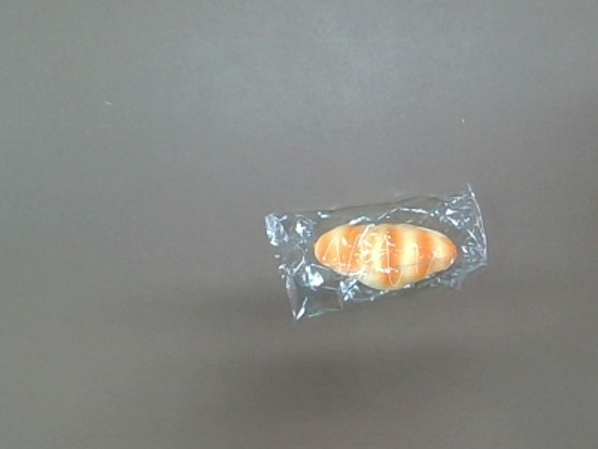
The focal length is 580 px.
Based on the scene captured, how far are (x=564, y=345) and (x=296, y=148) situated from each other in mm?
330

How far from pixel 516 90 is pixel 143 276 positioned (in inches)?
15.75

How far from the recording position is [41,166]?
1.904 feet

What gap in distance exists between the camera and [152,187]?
22.54 inches

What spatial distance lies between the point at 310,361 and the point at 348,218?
0.149 m

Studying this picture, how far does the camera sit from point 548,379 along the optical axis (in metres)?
0.555

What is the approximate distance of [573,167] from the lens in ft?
1.750

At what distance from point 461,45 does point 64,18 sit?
1.196ft

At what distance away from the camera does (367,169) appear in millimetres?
552

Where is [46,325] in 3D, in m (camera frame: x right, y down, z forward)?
(-0.248, 0.102, 0.597)

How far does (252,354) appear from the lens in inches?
22.81

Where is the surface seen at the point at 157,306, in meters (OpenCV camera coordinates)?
(-0.138, 0.082, 0.584)

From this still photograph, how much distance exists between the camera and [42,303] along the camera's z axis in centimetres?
59.5

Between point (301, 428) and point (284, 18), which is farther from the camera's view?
point (301, 428)

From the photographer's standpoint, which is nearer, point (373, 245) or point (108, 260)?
point (373, 245)

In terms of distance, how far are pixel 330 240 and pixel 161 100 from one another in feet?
0.672

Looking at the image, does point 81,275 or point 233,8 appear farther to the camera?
point 81,275

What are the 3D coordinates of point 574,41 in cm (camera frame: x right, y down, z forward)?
(25.7, -17.1, 52.2)

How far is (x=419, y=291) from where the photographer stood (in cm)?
55.7

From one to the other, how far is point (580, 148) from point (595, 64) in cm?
7.8

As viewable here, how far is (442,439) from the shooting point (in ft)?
1.871
